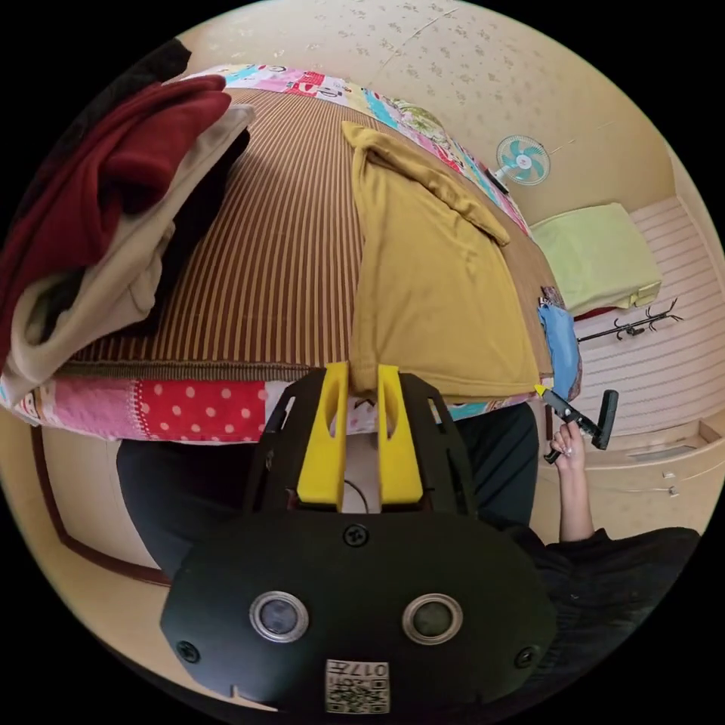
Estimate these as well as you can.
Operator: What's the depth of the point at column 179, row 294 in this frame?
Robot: 12.7 centimetres
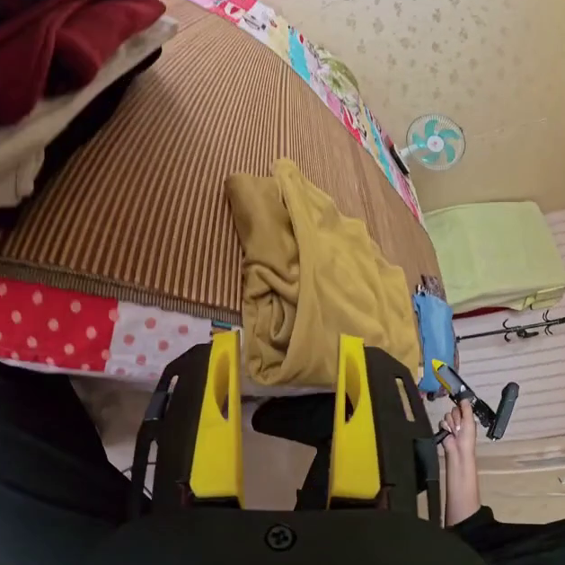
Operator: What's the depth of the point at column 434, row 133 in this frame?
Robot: 121.1 centimetres
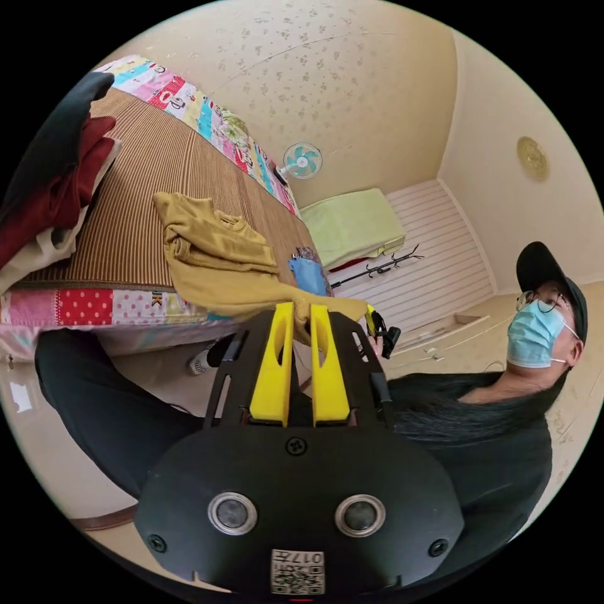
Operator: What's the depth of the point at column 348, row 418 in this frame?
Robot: 6.1 centimetres
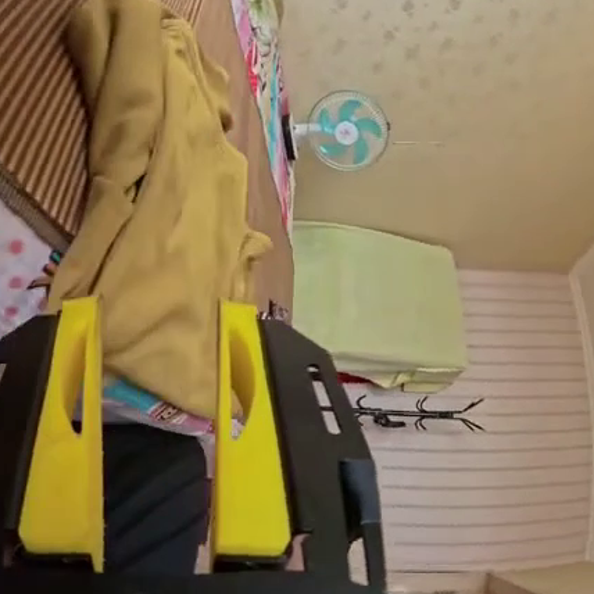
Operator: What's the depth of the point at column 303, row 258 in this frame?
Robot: 255.0 centimetres
